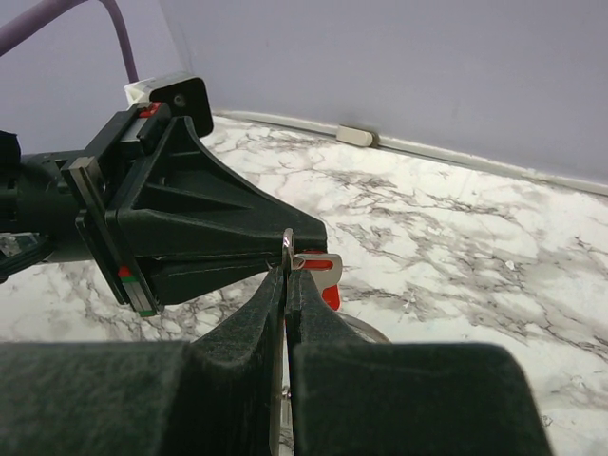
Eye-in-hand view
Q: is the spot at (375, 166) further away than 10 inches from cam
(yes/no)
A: Yes.
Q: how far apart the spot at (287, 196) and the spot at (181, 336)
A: 8.9 inches.
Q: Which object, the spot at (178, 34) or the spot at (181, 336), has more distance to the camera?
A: The spot at (178, 34).
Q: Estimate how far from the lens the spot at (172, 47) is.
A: 27.3 inches.
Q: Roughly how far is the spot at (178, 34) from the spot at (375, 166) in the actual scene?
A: 17.8 inches.
